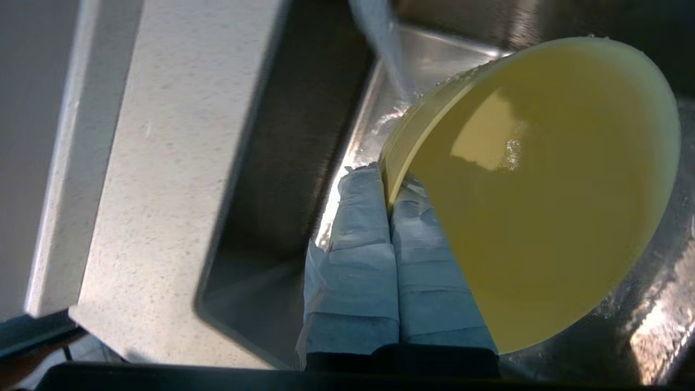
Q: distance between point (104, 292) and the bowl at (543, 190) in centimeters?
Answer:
46.8
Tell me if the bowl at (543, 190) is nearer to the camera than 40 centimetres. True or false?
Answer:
true
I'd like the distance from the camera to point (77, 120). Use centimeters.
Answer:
34.9
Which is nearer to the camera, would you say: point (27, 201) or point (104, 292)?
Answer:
point (27, 201)
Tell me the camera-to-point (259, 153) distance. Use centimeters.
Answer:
35.6
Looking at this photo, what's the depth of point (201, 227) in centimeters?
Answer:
34.8
